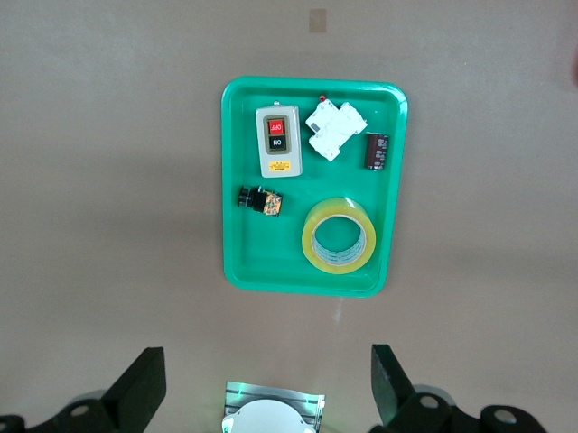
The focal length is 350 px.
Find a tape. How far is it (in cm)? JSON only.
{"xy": [331, 262], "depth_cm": 54.8}
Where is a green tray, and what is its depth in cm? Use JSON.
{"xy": [264, 259], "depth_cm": 59.7}
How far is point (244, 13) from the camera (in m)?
0.49
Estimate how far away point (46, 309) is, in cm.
65.8
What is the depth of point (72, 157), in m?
0.56
